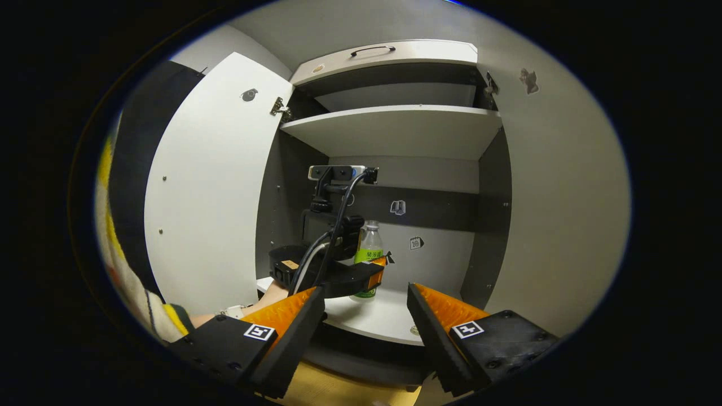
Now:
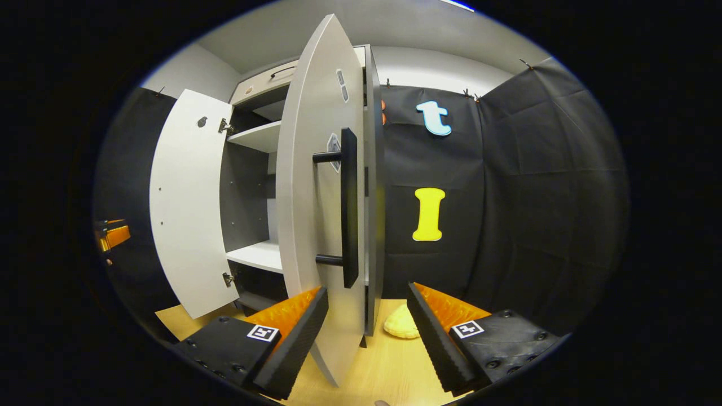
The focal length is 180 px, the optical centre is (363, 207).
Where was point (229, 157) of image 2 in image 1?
[279, 150]
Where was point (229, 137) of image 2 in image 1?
[283, 124]
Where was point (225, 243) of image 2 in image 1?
[257, 268]
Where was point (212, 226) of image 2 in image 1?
[240, 246]
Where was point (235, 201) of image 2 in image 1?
[280, 213]
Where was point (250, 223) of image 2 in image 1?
[296, 244]
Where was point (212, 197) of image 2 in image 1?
[246, 204]
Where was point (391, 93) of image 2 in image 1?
hidden
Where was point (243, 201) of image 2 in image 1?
[290, 214]
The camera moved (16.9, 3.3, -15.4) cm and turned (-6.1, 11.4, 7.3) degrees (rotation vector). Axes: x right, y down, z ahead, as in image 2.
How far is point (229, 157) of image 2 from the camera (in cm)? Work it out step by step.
Match in image 1: (279, 150)
Lens distortion: too large to triangulate
Depth by eye ≈ 49.1 cm
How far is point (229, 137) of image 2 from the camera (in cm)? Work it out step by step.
Match in image 1: (283, 124)
Lens distortion: too large to triangulate
Depth by eye ≈ 46.7 cm
